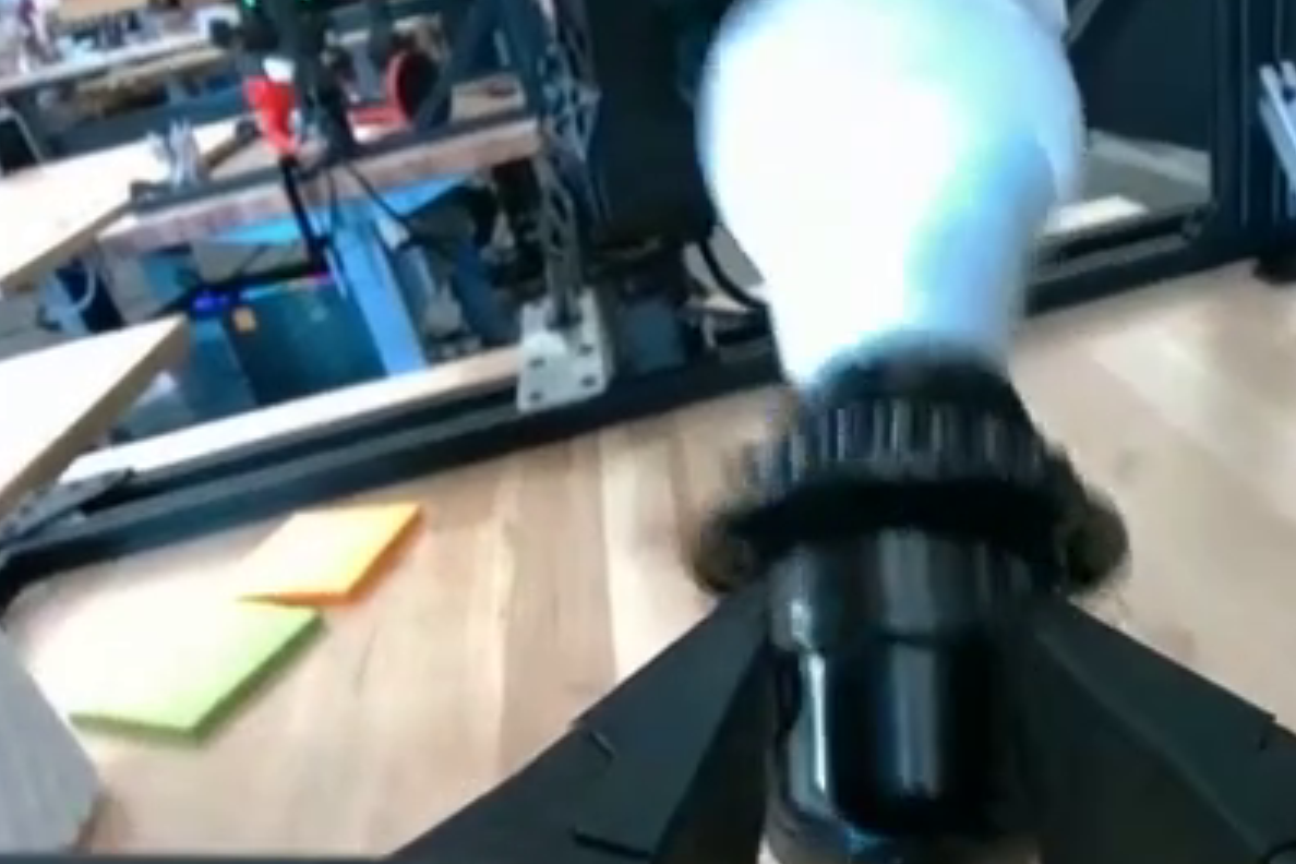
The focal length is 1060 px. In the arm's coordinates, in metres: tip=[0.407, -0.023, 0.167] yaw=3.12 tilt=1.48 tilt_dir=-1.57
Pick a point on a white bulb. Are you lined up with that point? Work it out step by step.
White bulb: at (895, 158)
Going straight down, the gripper lands at: (903, 642)
Gap right in the picture ≈ 0.010 m
Gap up in the picture ≈ 0.046 m
Picture right, in the arm's axes = (cos(yaw), sin(yaw)) = (cos(3.12), sin(3.12)) = (-1.000, 0.022)
Picture up, in the arm's axes = (-sin(yaw), cos(yaw)) = (-0.022, -1.000)
Move = gap right × picture right + gap up × picture up = 0.010 × (-1.000, 0.022) + 0.046 × (-0.022, -1.000) = (-0.011, -0.046) m
New position = tip + move = (0.407, -0.023) + (-0.011, -0.046) = (0.396, -0.069) m
Length of the move = √((-0.011)² + (-0.046)²) = 0.047 m
Lined up (within 0.02 m)? 0.047 ≥ 0.02, so no
